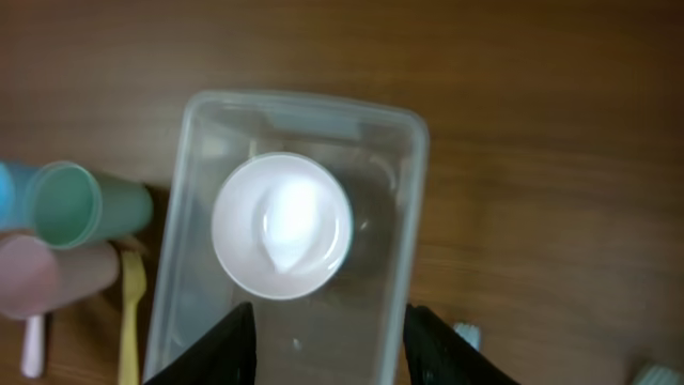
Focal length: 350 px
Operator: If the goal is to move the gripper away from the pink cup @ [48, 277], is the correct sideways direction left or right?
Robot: right
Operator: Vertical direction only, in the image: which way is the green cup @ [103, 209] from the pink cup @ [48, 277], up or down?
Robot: up
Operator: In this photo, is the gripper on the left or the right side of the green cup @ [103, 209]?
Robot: right
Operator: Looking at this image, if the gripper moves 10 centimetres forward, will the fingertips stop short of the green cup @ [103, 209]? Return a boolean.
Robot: true
